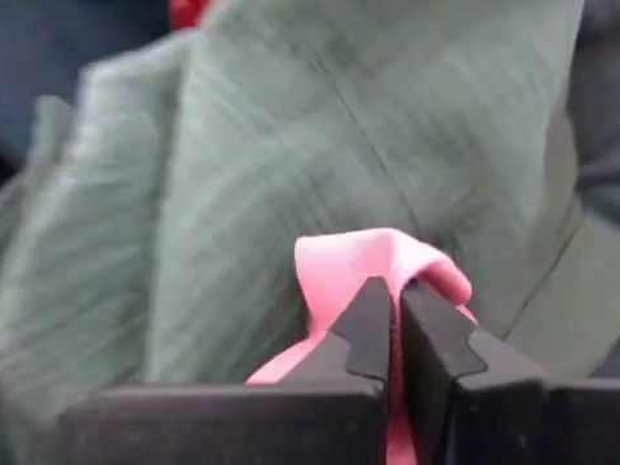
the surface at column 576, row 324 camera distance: 164 mm.
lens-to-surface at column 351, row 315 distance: 79 mm.
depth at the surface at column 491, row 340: 68 mm.
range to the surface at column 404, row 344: 87 mm.
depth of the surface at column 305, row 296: 133 mm.
